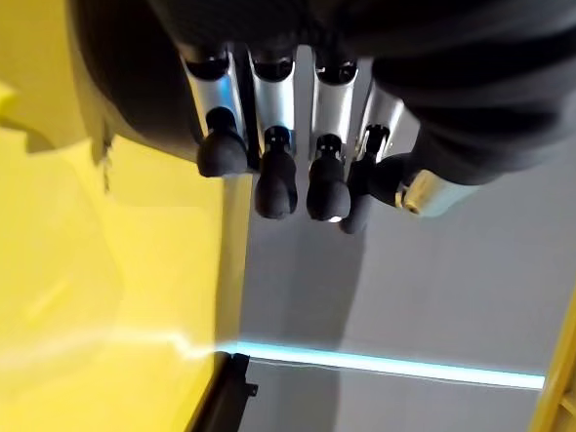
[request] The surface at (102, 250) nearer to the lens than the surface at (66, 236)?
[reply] No
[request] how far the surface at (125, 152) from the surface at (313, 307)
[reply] About 625 millimetres apart.
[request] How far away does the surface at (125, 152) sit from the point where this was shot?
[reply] Around 167 millimetres.
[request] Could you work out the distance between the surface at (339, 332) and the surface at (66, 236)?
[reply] 683 millimetres
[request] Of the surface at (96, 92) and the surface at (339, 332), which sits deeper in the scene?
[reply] The surface at (339, 332), by depth.
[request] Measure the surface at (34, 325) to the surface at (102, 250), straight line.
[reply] The distance is about 45 millimetres.
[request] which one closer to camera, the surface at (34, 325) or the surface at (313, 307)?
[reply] That would be the surface at (34, 325).
